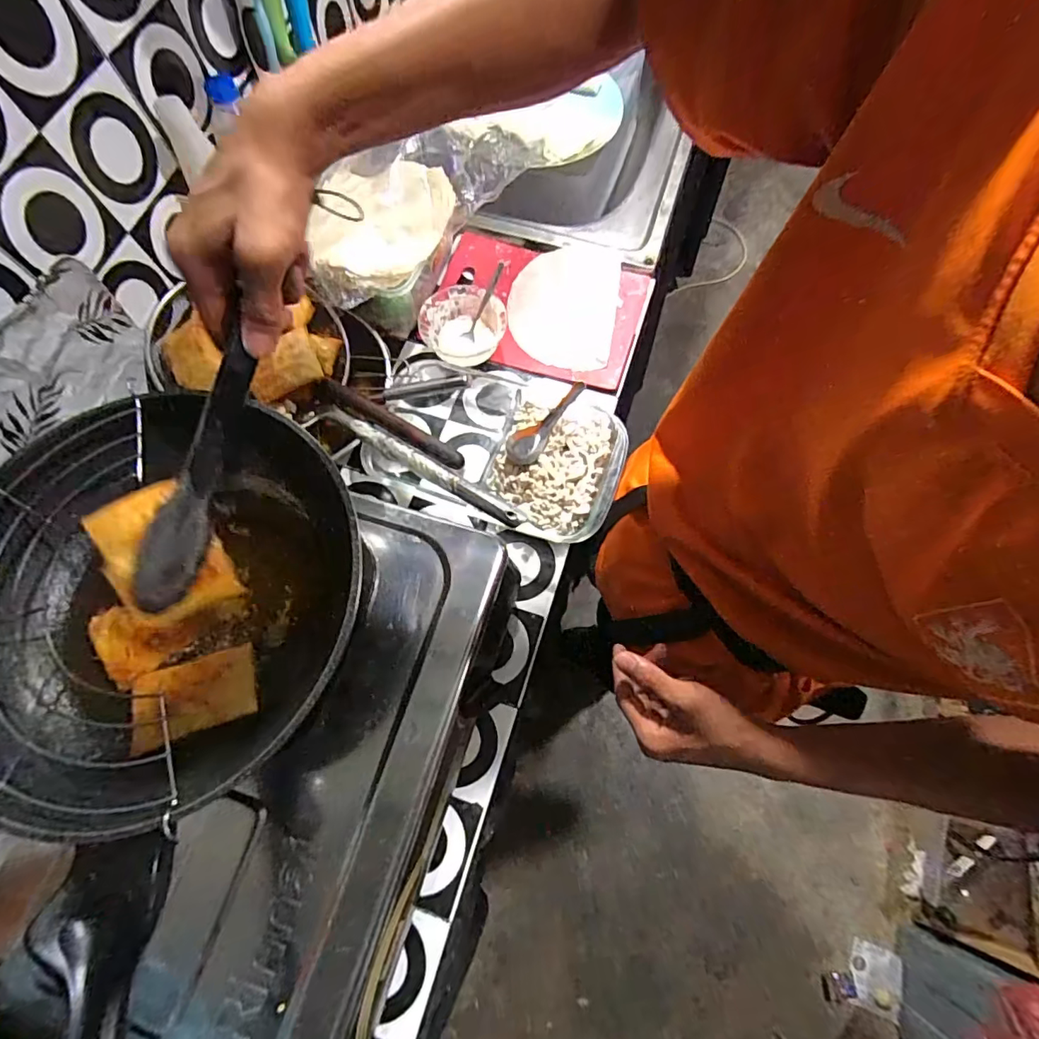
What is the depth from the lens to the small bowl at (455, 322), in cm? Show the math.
Opposite edges: (418, 326), (506, 326)
Actual size parallel to the image plane ~ 11.2 cm
Size in the image = 506 - 418 = 88 px
Focal length ~ 520 px
Distance from the camera = focal length * actual size / size in the image = 520 * 11.2 / 88 = 66.2 cm
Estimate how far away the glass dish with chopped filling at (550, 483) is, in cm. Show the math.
Opposite edges: (586, 397), (528, 534)
Actual size parallel to the image plane ~ 17.3 cm
Size in the image = sqrt((586 - 528)**2 + (534 - 397)**2) = 149 px
Distance from the camera = focal length * actual size / size in the image = 520 * 17.3 / 149 = 60.4 cm
